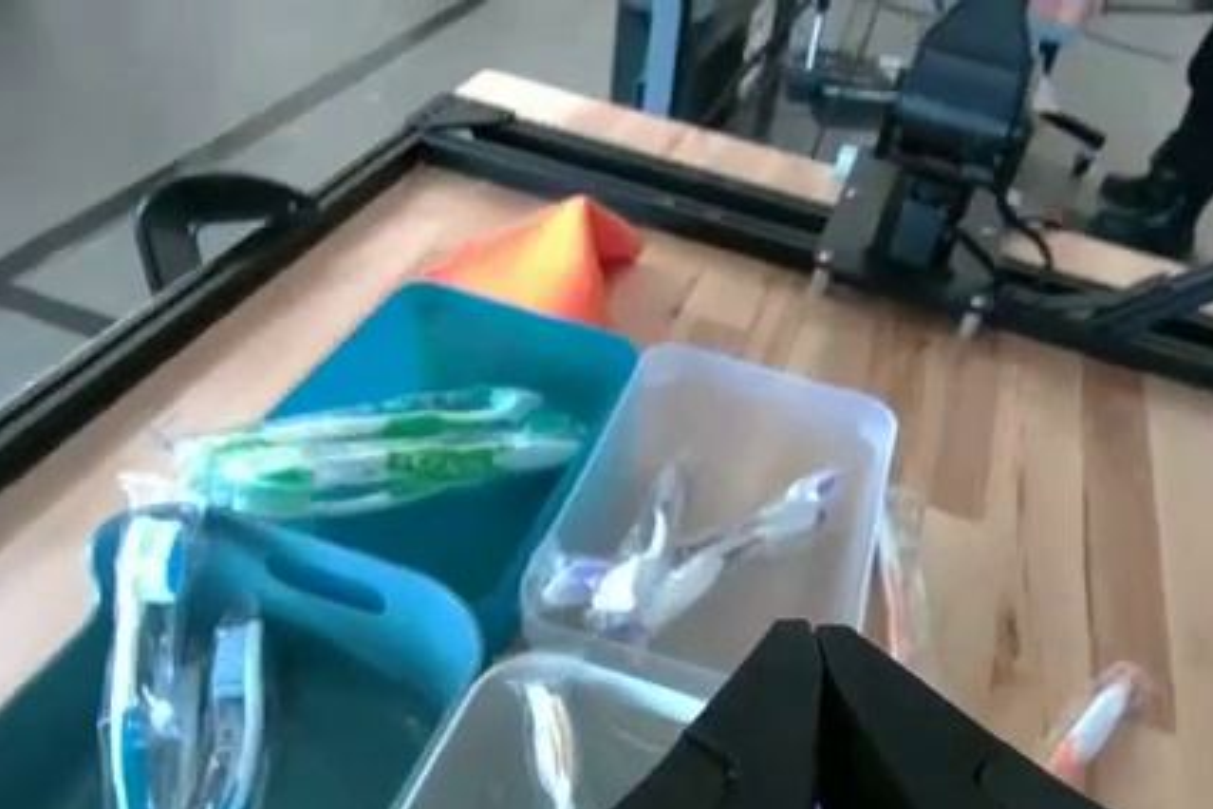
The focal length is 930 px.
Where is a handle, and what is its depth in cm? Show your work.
Position in the image: (223, 197)
Opposite edges: (139, 250), (266, 180)
Size in the image = √((266 - 139)² + (250 - 180)²) = 145 px
Actual size ≈ 8.6 cm
Distance from the camera = focal length · actual size / size in the image = 930 · 8.6 / 145 = 55.2 cm
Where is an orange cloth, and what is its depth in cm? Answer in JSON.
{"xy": [539, 260], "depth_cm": 50.1}
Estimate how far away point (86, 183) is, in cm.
209.8
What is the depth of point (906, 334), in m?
0.620
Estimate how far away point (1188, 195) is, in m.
2.709
